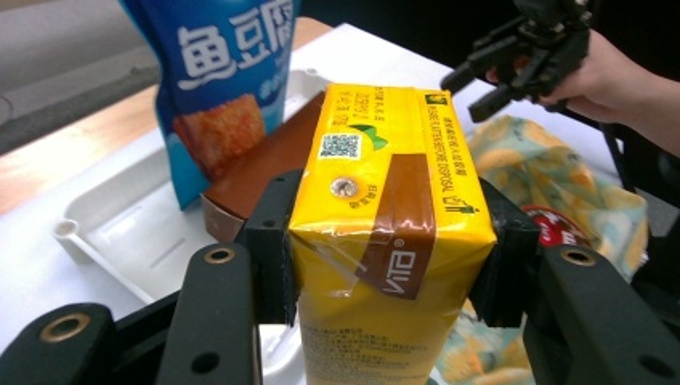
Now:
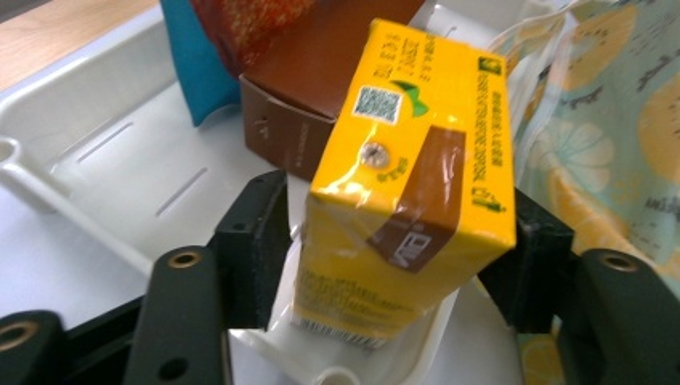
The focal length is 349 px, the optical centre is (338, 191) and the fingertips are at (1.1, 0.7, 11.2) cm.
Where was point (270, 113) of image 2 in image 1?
[217, 215]
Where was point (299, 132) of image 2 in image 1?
[233, 228]
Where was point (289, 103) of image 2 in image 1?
[228, 212]
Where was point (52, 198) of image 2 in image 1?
[93, 253]
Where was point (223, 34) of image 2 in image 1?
[202, 158]
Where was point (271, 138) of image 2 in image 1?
[219, 230]
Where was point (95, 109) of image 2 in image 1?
[118, 198]
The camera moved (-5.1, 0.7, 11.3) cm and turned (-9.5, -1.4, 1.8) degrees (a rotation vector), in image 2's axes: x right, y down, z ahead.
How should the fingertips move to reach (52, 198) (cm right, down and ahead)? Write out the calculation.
Match in image 1: (93, 253)
Lens distortion: small
Corrected for the turn = (93, 253) rotated by (9.5, 1.4, -1.8) degrees = (111, 201)
Disparity in x = 111 - 52 = 59 px
Pixels from centre = 111 - 338 = -227 px
Depth = (focal length * move right - pixels from centre * move ahead) / disparity = (349 * (-5.1) - (-227) * 11.3) / 59 = (-1779.9 - (-2565.1)) / 59 = 785.2 / 59 = 13.3 cm
Right of the camera = (x - centre x) * depth / focal length = (52 - 338) * 13.3 / 349 = -10.9 cm
Down from the camera = (y - centre y) * depth / focal length = (198 - 191) * 13.3 / 349 = 0.3 cm
From the fingertips = (right, down, depth) - fingertips = (-10.9, 0.3, 13.3) - (1.1, 0.7, 11.2) = (-12.0, -0.4, 2.1) cm
Between the fingers? no
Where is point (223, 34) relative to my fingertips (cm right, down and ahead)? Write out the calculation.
Match in image 1: (202, 158)
Lens distortion: small
Corrected for the turn = (202, 158) rotated by (9.5, 1.4, -1.8) degrees = (206, 103)
Disparity in y = 103 - 34 = 69 px
Pixels from centre = 103 - 191 = -88 px
Depth = (focal length * move down - pixels from centre * move ahead) / disparity = (349 * 0.7 - (-88) * 11.3) / 69 = (244.3 - (-994.4)) / 69 = 1238.7 / 69 = 18.0 cm
Right of the camera = (x - centre x) * depth / focal length = (223 - 338) * 18.0 / 349 = -5.9 cm
Down from the camera = (y - centre y) * depth / focal length = (34 - 191) * 18.0 / 349 = -8.1 cm
From the fingertips = (right, down, depth) - fingertips = (-5.9, -8.1, 18.0) - (1.1, 0.7, 11.2) = (-7.0, -8.8, 6.8) cm
Between the fingers? no
